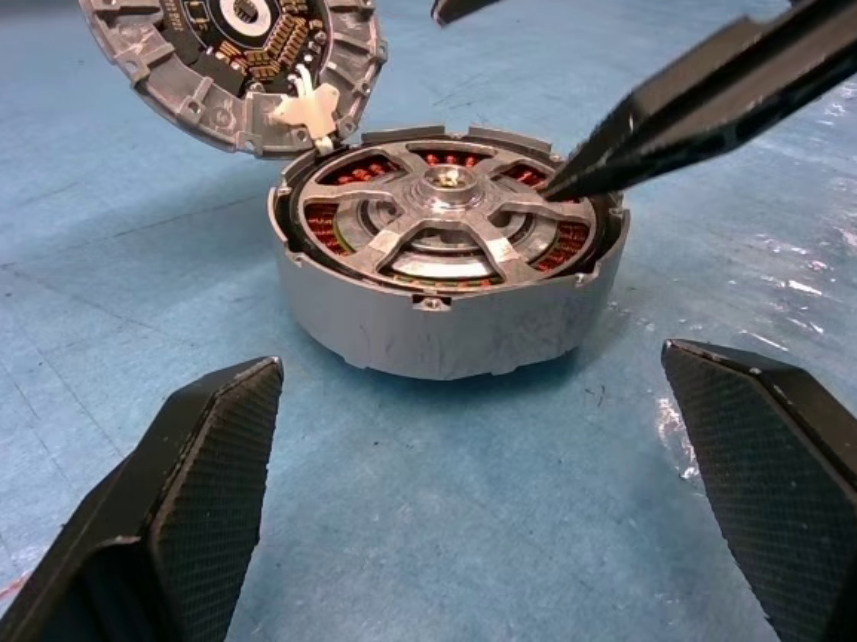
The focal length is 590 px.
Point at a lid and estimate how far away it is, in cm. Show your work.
Pixel: (241, 31)
Edge pixels: (98, 43), (383, 43)
Span in the image = 383 - 98 = 285 px
True span ~ 8.3 cm
Distance = focal length * true span / span in the image = 590 * 8.3 / 285 = 17.2 cm
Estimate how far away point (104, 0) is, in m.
0.142
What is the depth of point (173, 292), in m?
0.171
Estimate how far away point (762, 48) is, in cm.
9.9
